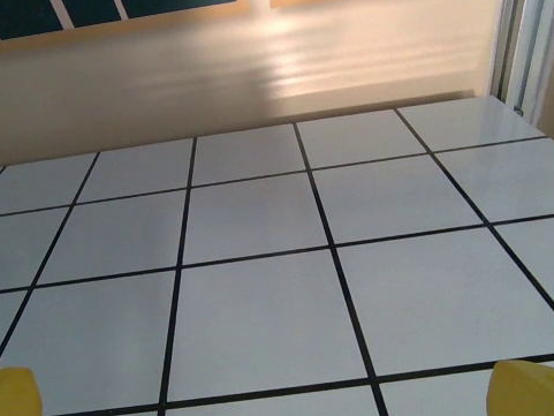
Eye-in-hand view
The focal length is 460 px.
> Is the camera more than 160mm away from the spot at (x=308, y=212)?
yes
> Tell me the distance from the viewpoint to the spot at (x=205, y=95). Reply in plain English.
The range from the camera to the spot at (x=205, y=95) is 472mm.
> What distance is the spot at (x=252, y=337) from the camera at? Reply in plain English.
From the lens, the spot at (x=252, y=337) is about 240mm away.
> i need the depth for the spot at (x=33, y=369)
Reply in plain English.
From the lens, the spot at (x=33, y=369) is about 235mm away.
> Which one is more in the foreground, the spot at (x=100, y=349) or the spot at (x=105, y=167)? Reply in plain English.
In the depth comparison of the spot at (x=100, y=349) and the spot at (x=105, y=167), the closer one is the spot at (x=100, y=349).
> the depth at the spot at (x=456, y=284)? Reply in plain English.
The camera sees the spot at (x=456, y=284) at a depth of 258mm.
